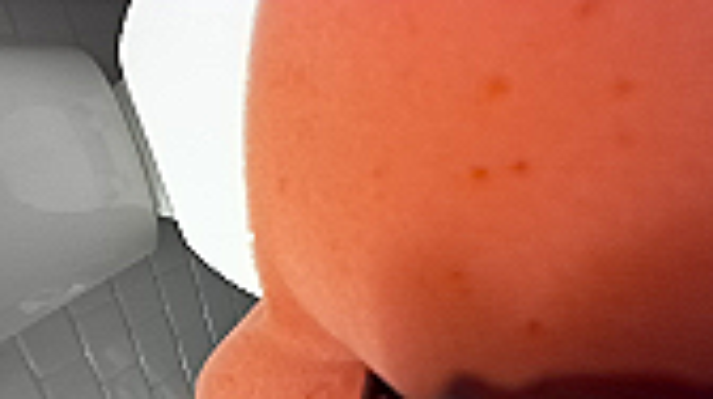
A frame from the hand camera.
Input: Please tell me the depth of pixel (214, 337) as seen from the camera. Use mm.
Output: Close to 925mm.
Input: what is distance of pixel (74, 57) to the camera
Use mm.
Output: Somewhere near 538mm.
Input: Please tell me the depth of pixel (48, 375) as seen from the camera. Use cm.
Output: I'd estimate 67.5cm.
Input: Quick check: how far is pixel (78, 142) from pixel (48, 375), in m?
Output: Around 0.465m, point to point.
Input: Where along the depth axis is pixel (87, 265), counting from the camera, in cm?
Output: Maybe 55.4cm.
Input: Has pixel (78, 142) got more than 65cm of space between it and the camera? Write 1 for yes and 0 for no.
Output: 0
